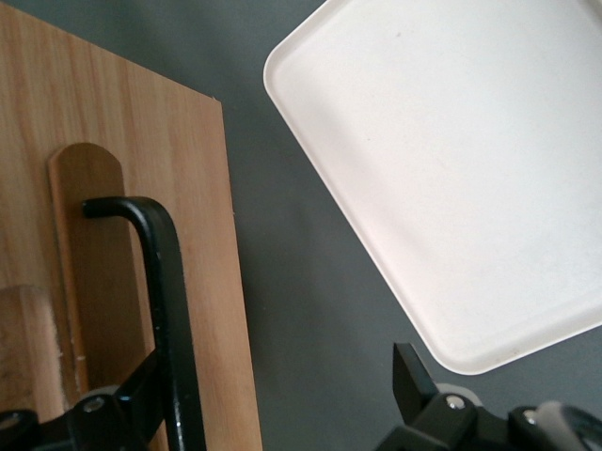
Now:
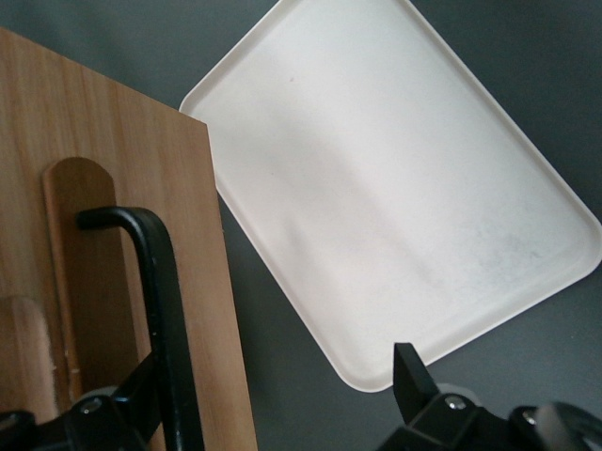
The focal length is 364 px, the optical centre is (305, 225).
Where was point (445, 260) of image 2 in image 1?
[563, 242]
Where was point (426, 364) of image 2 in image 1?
[532, 349]
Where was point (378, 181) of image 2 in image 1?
[492, 153]
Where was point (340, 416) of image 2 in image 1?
hidden
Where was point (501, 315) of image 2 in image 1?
out of view
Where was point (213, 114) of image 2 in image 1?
[303, 71]
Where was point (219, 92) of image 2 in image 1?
[311, 47]
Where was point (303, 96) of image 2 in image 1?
[410, 54]
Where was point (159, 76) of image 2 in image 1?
[241, 27]
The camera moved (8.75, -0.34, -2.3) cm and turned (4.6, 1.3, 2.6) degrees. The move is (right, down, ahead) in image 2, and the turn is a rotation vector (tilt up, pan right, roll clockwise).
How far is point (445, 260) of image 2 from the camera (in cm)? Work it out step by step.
In image 1: (563, 242)
Lens distortion: small
Corrected for the turn = (563, 242) rotated by (-4.6, -1.3, -2.6) degrees = (553, 259)
Shift in x = 553 - 445 = 108 px
Pixels from centre = 553 - 305 = 248 px
Depth = (focal length * move right - pixels from centre * move ahead) / shift = (364 * 8.75 - 248 * (-2.3)) / 108 = (3185 - (-570.4)) / 108 = 3755.4 / 108 = 34.8 cm
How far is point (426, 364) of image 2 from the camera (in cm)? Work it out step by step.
In image 1: (532, 349)
Lens distortion: small
Corrected for the turn = (532, 349) rotated by (-4.6, -1.3, -2.6) degrees = (533, 370)
Shift in x = 533 - 426 = 107 px
Pixels from centre = 533 - 305 = 228 px
Depth = (focal length * move right - pixels from centre * move ahead) / shift = (364 * 8.75 - 228 * (-2.3)) / 107 = (3185 - (-524.4)) / 107 = 3709.4 / 107 = 34.7 cm
